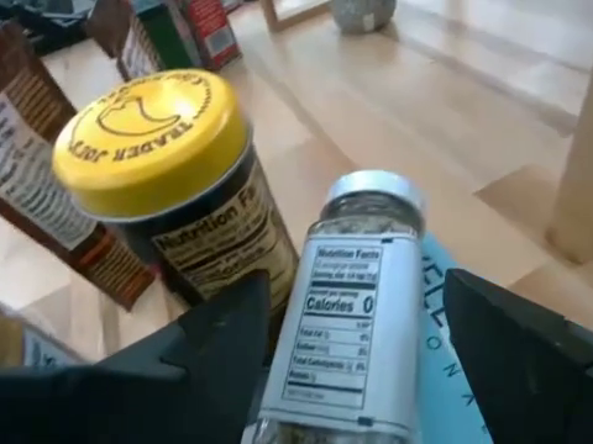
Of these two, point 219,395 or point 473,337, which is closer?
point 219,395

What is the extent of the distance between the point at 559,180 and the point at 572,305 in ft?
0.25

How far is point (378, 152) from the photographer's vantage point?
253 mm

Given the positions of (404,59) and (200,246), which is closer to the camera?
(200,246)

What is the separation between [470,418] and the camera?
13.2cm

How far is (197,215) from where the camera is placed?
0.324ft

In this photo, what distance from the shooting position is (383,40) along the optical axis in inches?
14.08

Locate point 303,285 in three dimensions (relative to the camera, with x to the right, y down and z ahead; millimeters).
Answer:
(3, 21, 135)

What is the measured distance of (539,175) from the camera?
206 millimetres

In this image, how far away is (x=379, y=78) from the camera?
314 mm

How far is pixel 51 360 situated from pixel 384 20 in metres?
0.37

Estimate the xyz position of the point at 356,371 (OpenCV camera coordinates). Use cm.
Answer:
(1.7, 4.2, 11.1)

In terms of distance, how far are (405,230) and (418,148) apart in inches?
4.82

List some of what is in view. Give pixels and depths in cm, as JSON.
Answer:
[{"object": "yellow-capped jar", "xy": [166, 173], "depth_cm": 8.9}, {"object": "furikake jar", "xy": [351, 307], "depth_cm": 12.4}]

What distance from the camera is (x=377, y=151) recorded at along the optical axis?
0.25 m

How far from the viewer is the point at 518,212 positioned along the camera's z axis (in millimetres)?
194

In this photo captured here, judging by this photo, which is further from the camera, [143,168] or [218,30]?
[218,30]
